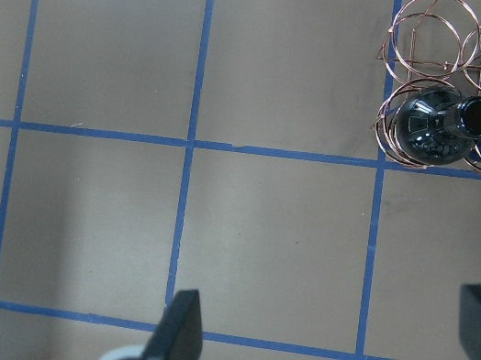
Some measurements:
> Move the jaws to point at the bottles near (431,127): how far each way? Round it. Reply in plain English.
Needs 0.10 m right and 0.05 m up to point at the bottles near (431,127).
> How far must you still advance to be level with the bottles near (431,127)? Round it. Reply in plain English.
0.20 m ahead.
